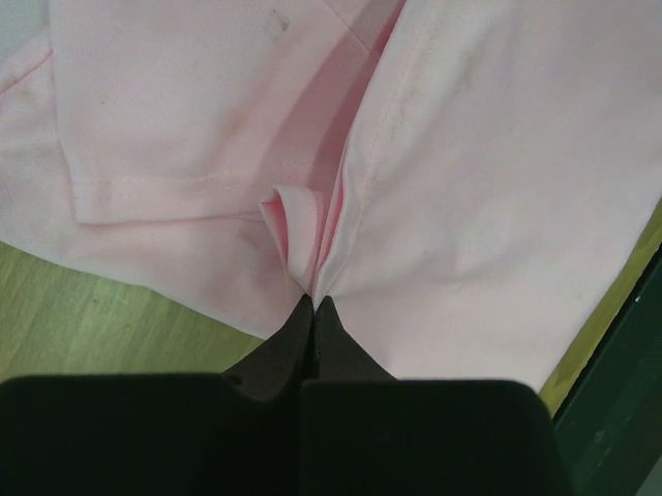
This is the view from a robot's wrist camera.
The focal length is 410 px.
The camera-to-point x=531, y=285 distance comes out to 23.4 centimeters.
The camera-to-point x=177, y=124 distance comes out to 16.2 centimeters.
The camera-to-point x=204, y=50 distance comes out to 15.7 centimeters.
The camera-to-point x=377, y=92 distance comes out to 17.2 centimeters.
